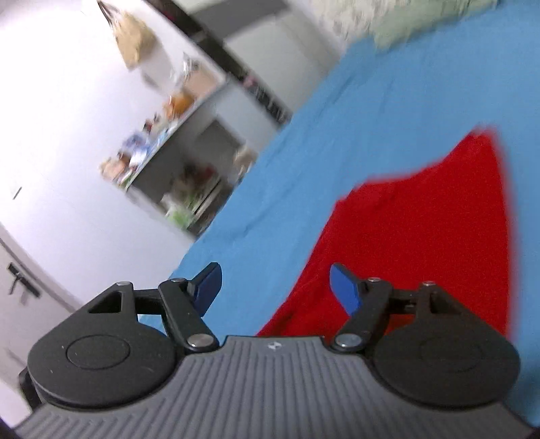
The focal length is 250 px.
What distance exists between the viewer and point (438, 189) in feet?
0.81

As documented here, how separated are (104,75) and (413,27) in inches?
68.47

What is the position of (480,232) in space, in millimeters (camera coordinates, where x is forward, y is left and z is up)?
(178, -195, -16)

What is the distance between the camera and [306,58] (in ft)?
4.45

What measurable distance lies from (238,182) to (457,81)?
3.492 ft

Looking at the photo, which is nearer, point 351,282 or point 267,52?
point 351,282

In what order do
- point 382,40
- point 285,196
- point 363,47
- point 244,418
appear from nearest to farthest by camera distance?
point 244,418
point 285,196
point 382,40
point 363,47

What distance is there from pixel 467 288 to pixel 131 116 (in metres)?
1.70

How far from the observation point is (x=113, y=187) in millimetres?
1265

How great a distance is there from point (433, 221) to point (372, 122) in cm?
33.3

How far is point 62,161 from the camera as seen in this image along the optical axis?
3.569 ft

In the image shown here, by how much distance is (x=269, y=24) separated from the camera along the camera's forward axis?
121.6cm

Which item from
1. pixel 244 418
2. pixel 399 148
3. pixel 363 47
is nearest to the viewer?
pixel 244 418

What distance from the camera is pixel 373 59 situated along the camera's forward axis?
0.80 metres

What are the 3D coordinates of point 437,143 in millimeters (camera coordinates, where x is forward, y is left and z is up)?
(304, -242, 106)

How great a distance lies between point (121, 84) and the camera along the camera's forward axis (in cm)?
123.8

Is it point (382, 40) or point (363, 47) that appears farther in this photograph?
point (363, 47)

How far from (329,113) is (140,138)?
1.12 metres

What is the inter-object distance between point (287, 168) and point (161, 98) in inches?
49.91

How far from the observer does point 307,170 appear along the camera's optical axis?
0.55 meters

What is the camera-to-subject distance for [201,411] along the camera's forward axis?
0.04 m

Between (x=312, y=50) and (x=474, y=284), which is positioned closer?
(x=474, y=284)

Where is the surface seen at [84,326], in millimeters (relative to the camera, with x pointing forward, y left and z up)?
(52, 55, -32)
